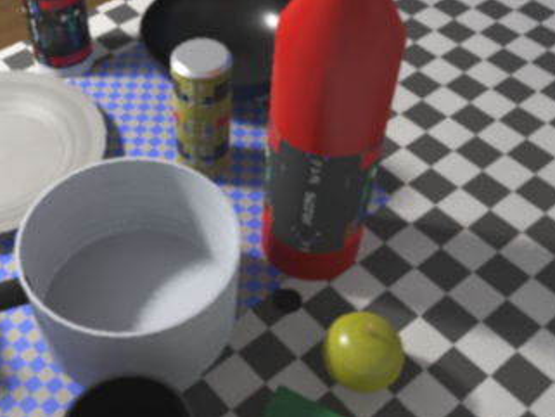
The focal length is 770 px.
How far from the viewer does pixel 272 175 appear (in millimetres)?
607

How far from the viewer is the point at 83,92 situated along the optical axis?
2.570ft

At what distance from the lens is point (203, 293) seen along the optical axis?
653 millimetres

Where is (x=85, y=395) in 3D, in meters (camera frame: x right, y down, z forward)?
(-0.127, 0.124, 0.504)

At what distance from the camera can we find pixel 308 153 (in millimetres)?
558

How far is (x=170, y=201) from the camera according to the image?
65.7cm

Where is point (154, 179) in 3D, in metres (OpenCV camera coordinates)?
(-0.104, -0.025, 0.641)

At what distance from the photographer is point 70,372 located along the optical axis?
0.59 metres

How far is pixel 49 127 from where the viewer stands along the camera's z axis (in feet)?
2.53

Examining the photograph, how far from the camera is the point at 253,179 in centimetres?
74.7

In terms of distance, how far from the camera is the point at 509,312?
669 millimetres
